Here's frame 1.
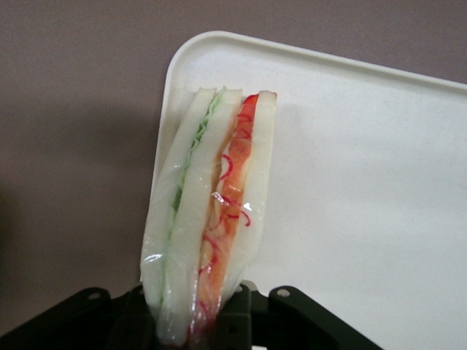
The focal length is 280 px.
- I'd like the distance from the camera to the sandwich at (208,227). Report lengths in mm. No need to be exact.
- 107 millimeters.
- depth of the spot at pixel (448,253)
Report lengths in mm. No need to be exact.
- 227 millimeters.
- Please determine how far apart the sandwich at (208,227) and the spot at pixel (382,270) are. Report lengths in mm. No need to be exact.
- 188 millimeters.
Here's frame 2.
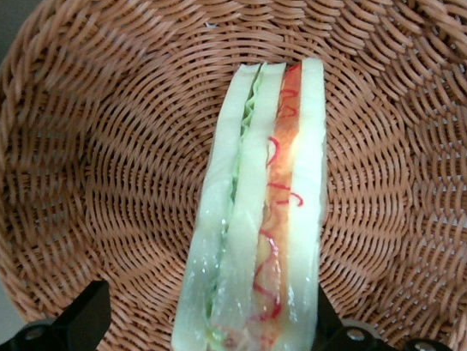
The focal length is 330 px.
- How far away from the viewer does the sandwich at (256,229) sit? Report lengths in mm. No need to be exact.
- 131 millimeters.
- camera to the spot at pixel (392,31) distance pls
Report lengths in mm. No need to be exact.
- 173 millimeters.
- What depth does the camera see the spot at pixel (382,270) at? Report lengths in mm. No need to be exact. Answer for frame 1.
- 230 millimeters.
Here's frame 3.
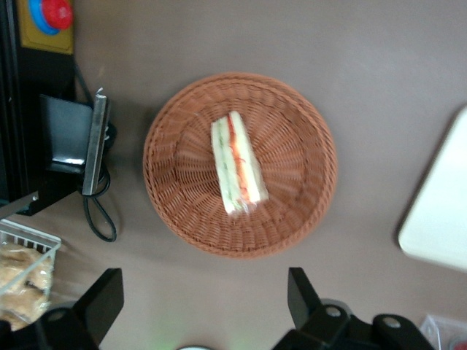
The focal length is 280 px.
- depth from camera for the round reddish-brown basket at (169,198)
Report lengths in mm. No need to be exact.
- 480 millimeters.
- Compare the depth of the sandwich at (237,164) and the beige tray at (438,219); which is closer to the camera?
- The sandwich.
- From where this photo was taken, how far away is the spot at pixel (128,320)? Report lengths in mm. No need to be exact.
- 614 millimeters.
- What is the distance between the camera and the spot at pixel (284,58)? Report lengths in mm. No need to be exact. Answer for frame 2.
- 202 millimeters.
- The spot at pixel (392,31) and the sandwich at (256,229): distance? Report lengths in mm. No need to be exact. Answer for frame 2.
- 127 millimeters.
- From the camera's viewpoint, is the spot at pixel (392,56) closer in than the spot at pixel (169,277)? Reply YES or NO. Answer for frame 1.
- NO.
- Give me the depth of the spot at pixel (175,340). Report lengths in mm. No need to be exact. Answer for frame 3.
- 618 millimeters.
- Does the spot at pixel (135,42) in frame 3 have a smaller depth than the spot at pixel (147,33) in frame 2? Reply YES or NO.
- NO.
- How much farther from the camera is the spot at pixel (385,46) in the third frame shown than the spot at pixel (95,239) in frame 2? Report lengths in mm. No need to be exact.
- 171 millimeters.
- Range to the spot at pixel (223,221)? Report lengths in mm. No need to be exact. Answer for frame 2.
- 136 millimeters.
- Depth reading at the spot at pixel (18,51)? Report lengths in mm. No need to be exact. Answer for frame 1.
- 196 millimeters.
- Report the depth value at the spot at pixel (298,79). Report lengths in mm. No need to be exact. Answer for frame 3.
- 430 millimeters.
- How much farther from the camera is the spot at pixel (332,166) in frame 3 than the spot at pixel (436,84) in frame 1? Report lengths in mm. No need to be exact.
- 217 millimeters.
